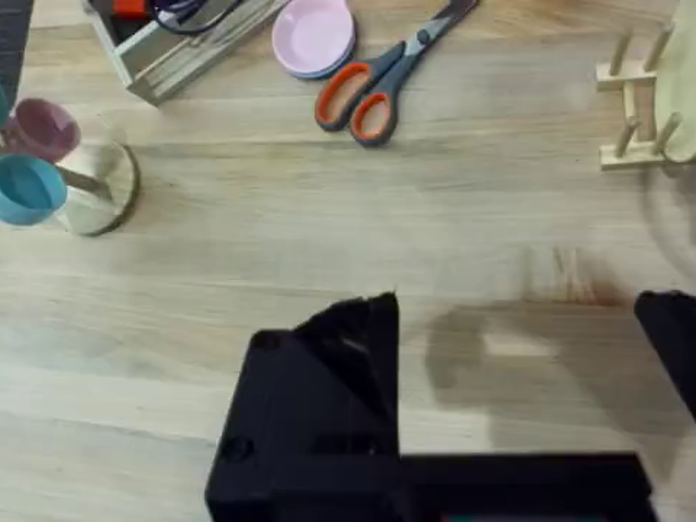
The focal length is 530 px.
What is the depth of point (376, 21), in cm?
49.0
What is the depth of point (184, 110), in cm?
52.6
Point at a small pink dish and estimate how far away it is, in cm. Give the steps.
Location: (312, 35)
Endpoints: (271, 39), (354, 39)
Span in pixels = 354 - 271 = 83 px
True span ≈ 8.0 cm
Distance from the camera = focal length × true span / span in pixels = 530 × 8.0 / 83 = 51.1 cm
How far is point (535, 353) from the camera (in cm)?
41.2
